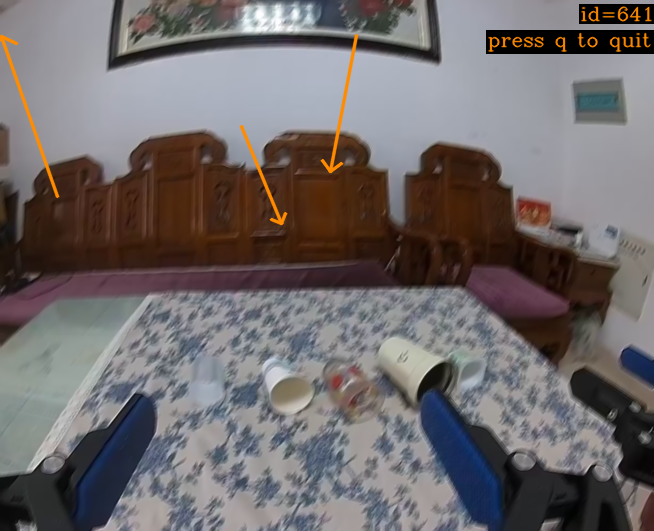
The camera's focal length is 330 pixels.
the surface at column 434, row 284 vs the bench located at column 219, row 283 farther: The bench located at column 219, row 283
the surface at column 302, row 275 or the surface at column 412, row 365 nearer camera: The surface at column 412, row 365
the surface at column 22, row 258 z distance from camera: 134cm
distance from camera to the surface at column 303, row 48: 143cm
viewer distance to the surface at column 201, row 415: 44cm
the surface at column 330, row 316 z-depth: 80cm
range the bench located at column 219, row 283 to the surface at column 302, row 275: 35cm
